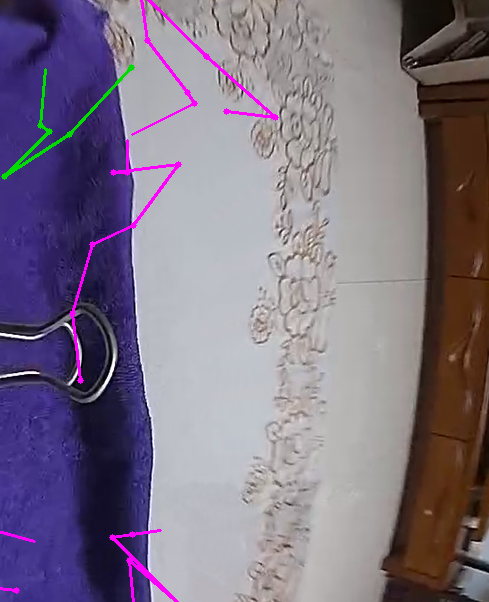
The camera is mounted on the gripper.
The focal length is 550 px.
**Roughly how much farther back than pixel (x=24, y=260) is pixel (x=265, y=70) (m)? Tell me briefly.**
Pixel (x=265, y=70) is 0.14 m farther back.

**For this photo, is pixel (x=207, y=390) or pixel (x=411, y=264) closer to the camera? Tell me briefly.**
Going with pixel (x=207, y=390).

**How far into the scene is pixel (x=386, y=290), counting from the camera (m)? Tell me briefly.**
The depth is 1.62 m.

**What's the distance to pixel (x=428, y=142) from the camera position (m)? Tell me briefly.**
That's 1.86 m.

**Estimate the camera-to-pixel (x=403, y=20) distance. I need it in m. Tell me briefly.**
The depth is 1.76 m.

